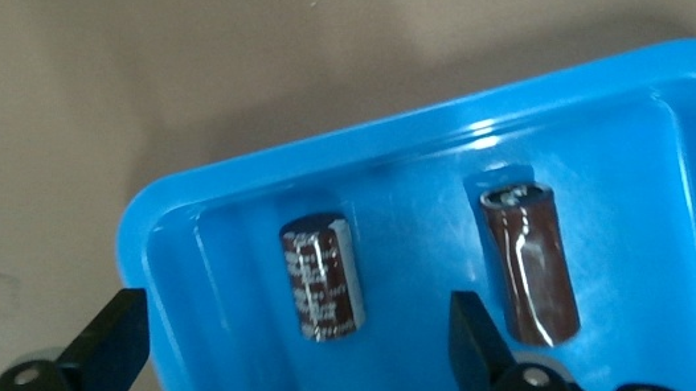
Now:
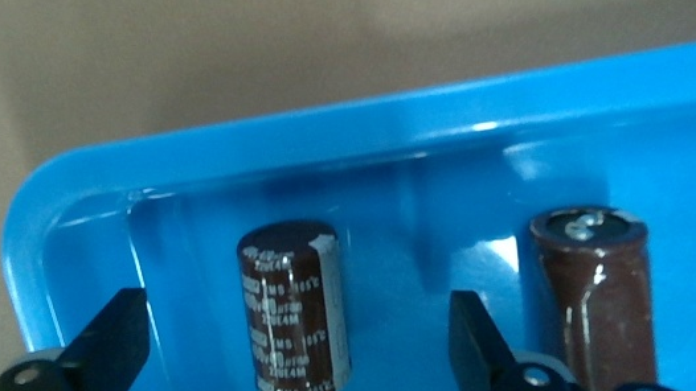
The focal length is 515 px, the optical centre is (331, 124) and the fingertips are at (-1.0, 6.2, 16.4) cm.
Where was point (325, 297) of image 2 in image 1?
[342, 261]
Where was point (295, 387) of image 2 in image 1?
[328, 326]
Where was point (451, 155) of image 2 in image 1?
[421, 156]
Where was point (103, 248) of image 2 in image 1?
[181, 246]
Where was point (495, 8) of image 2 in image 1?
[441, 53]
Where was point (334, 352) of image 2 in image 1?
[352, 299]
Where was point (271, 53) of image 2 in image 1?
[289, 97]
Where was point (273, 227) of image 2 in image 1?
[302, 219]
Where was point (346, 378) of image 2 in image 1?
[362, 317]
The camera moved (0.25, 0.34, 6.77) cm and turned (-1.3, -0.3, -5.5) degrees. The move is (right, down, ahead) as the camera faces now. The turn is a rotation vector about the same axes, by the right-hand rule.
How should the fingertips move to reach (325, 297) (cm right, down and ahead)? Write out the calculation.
Same point in image 1: (342, 261)
Lens distortion: small
Corrected for the turn = (342, 261) rotated by (1.3, 0.3, 5.5) degrees = (332, 249)
Disparity in y = 249 - 297 = -48 px
Pixels from centre = 249 - 124 = 125 px
Depth = (focal length * move down - pixels from centre * move ahead) / disparity = (515 * 0.34 - 125 * 6.77) / (-48) = (175.1 - 846.25) / (-48) = -671.15 / (-48) = 14.0 cm
Right of the camera = (x - centre x) * depth / focal length = (325 - 331) * 14.0 / 515 = -0.2 cm
Down from the camera = (y - centre y) * depth / focal length = (297 - 124) * 14.0 / 515 = 4.7 cm
Offset = (right, down, depth) - fingertips = (-0.2, 4.7, 14.0) - (-1.0, 6.2, 16.4) = (0.8, -1.5, -2.4) cm
Would closing now pinch that exact spot? maybe
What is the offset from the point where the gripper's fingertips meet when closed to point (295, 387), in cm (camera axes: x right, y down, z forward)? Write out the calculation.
Same point in image 1: (328, 326)
Lens distortion: small
Corrected for the turn = (328, 326) rotated by (1.3, 0.3, 5.5) degrees = (312, 312)
Disparity in y = 312 - 387 = -75 px
Pixels from centre = 312 - 124 = 188 px
Depth = (focal length * move down - pixels from centre * move ahead) / disparity = (515 * 0.34 - 188 * 6.77) / (-75) = (175.1 - 1272.76) / (-75) = -1097.66 / (-75) = 14.6 cm
Right of the camera = (x - centre x) * depth / focal length = (295 - 331) * 14.6 / 515 = -1.0 cm
Down from the camera = (y - centre y) * depth / focal length = (387 - 124) * 14.6 / 515 = 7.5 cm
Offset = (right, down, depth) - fingertips = (-1.0, 7.5, 14.6) - (-1.0, 6.2, 16.4) = (0.0, 1.3, -1.8) cm
Would closing now pinch that exact spot? maybe
